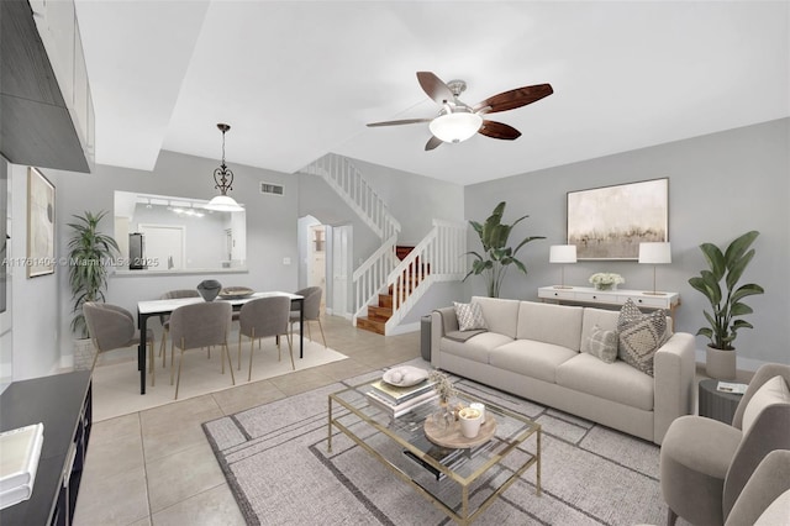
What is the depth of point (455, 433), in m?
1.589
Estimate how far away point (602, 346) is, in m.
2.500
